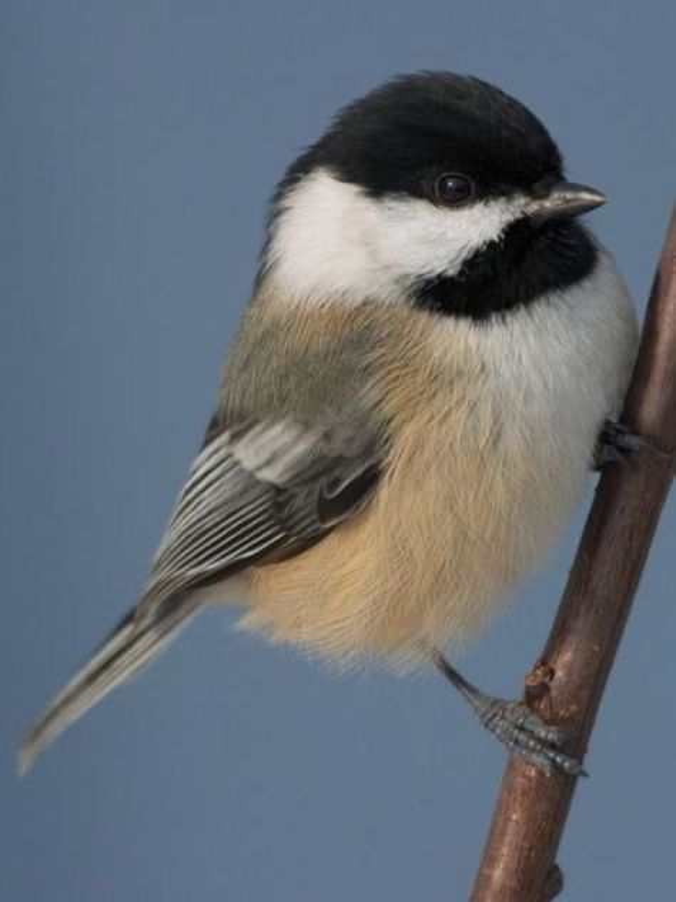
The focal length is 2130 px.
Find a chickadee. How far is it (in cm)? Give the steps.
Location: (397, 398)
Edge pixels: (26, 764), (522, 107)
Size in pixels = sqrt((522 - 26)**2 + (764 - 107)**2) = 823 px
Actual size ~ 11.5 cm
Distance = focal length * actual size / size in pixels = 2130 * 11.5 / 823 = 29.8 cm
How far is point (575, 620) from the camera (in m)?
0.28
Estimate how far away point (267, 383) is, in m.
0.32
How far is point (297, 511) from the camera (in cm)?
31.4
